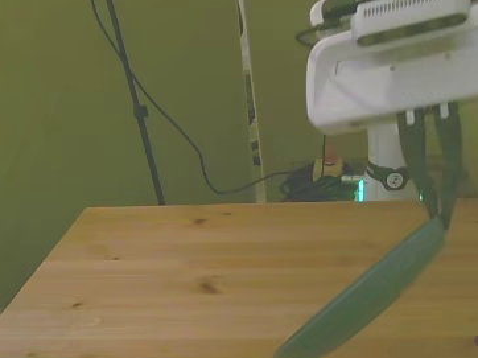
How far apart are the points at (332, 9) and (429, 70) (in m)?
0.097
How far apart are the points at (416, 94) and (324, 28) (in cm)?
9.9
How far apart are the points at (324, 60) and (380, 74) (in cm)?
5.2
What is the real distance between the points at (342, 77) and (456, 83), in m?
0.094
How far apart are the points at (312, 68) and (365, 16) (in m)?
0.059
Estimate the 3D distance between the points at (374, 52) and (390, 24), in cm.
2.5
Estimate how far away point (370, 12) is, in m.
0.425
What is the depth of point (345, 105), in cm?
43.0
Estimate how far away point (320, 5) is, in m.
0.430
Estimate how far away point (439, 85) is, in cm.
40.6
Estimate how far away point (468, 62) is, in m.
0.399
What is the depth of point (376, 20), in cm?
42.4
